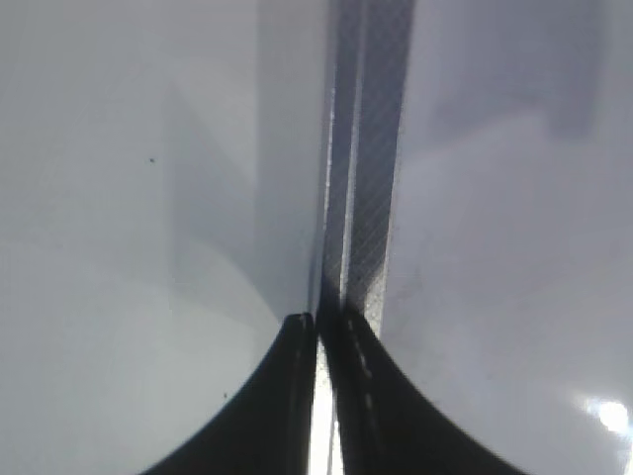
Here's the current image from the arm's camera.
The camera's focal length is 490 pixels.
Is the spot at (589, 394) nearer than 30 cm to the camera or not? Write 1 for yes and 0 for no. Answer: 1
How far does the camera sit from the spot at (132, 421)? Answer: approximately 14.0 cm
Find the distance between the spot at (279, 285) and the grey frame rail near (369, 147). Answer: approximately 4.4 cm
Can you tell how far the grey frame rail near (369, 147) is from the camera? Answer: approximately 12.2 cm
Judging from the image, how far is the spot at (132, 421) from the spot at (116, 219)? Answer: approximately 6.0 cm
